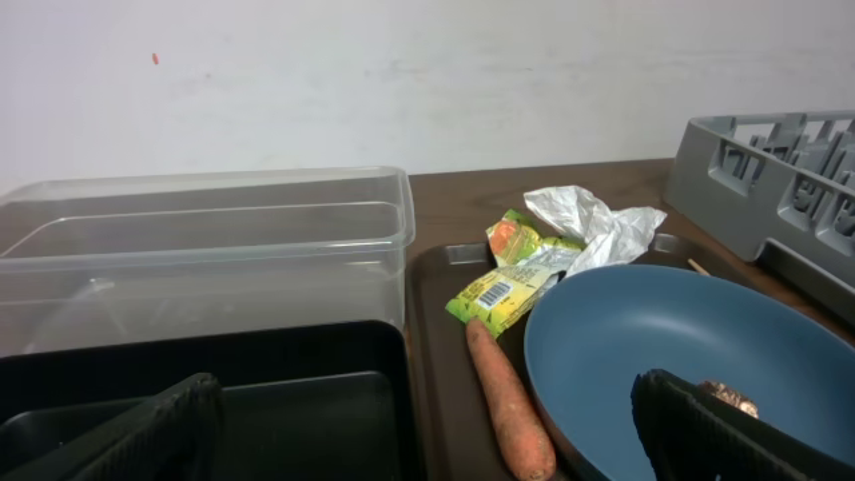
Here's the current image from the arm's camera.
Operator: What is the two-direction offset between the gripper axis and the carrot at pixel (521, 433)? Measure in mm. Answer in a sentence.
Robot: The move is 50 millimeters to the right and 127 millimeters down.
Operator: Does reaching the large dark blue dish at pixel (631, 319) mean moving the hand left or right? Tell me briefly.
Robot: Right, no doubt.
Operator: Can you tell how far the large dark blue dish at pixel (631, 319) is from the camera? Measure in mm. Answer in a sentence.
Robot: The depth is 332 millimeters.
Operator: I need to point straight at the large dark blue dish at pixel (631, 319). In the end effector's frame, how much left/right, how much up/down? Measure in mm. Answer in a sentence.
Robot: Aligning the claw with the large dark blue dish at pixel (631, 319) in the gripper frame takes 154 millimeters to the right and 128 millimeters down.
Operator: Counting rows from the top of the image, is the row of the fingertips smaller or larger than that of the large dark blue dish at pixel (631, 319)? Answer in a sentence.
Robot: The row number is larger for the fingertips.
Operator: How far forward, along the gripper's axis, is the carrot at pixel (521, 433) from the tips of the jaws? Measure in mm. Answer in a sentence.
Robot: It's 96 millimeters.
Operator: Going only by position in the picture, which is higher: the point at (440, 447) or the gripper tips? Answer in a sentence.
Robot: In the picture, the gripper tips appear higher than the point at (440, 447).
